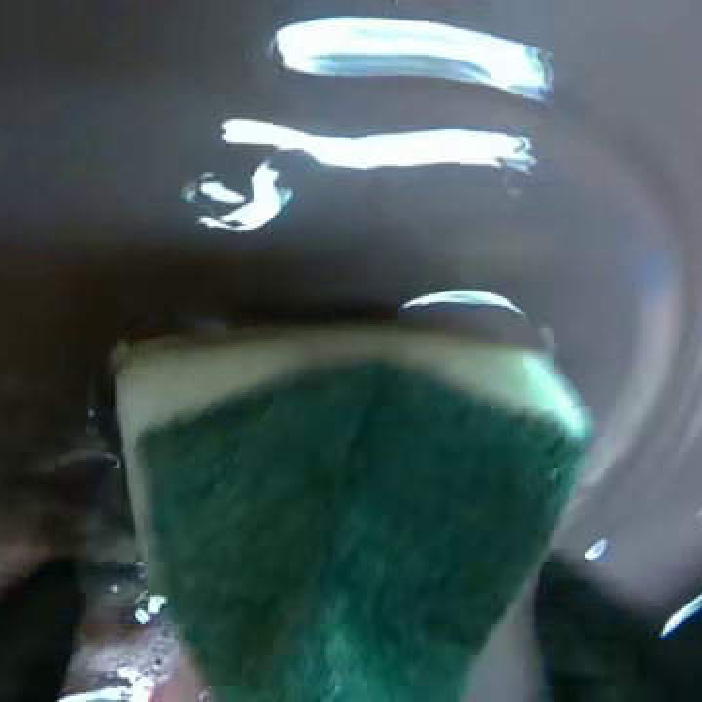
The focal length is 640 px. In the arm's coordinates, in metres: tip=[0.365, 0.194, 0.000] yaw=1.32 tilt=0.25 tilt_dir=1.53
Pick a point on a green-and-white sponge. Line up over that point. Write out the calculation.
Green-and-white sponge: at (353, 507)
Spot straight below the gripper: (300, 576)
Error right in the image ~ 0.006 m
Error up in the image ~ 0.016 m
Image right, in the arm's axes = (cos(yaw), sin(yaw)) = (cos(1.32), sin(1.32)) = (0.248, 0.969)
Image up, in the arm's axes = (-sin(yaw), cos(yaw)) = (-0.969, 0.248)
Move = error right * image right + error up * image up = 0.006 * (0.248, 0.969) + 0.016 * (-0.969, 0.248) = (-0.014, 0.010) m
New position = tip + move = (0.365, 0.194) + (-0.014, 0.010) = (0.351, 0.204) m
Distance to move = sqrt((-0.014)**2 + 0.010**2) = 0.017 m
Lined up before the move (within 0.02 m)? 0.017 < 0.02, so yes
